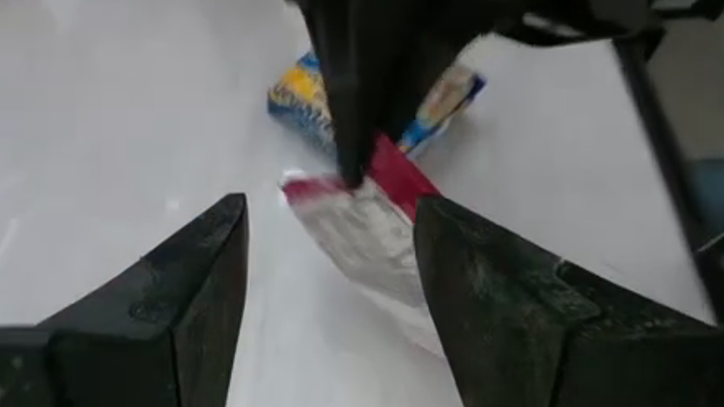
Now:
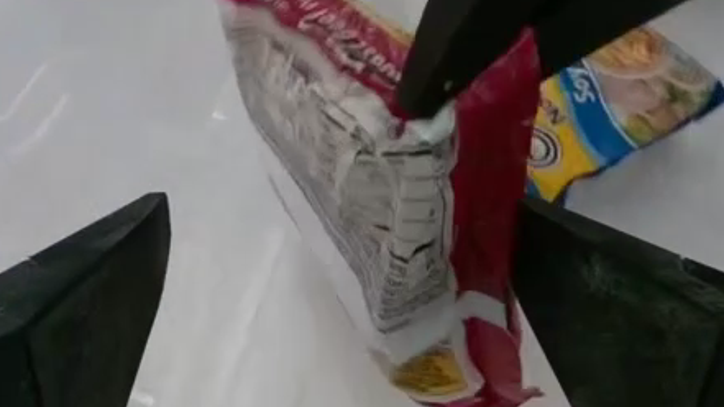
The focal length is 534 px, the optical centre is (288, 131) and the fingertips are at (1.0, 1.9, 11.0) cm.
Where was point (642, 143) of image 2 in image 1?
[434, 125]
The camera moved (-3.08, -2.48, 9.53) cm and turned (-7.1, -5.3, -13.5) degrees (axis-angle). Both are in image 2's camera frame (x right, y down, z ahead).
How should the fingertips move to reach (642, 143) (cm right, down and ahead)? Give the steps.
Match in image 1: (434, 125)
Lens distortion: small
With the camera's turn undone = (434, 125) rotated by (7.1, 5.3, 13.5) degrees = (494, 99)
Parallax in x = 494 - 642 = -148 px
Pixels from centre = 494 - 288 = 206 px
Depth = (focal length · move right - pixels from centre · move ahead) / parallax = (534 · (-3.08) - 206 · 9.53) / (-148) = (-1644.72 - 1963.18) / (-148) = -3607.9 / (-148) = 24.4 cm
Right of the camera ≈ 16.4 cm
Down from the camera ≈ 0.6 cm
Offset = (right, down, depth) - fingertips = (16.4, 0.6, 24.4) - (1.0, 1.9, 11.0) = (15.4, -1.3, 13.4) cm
Between the fingers? no
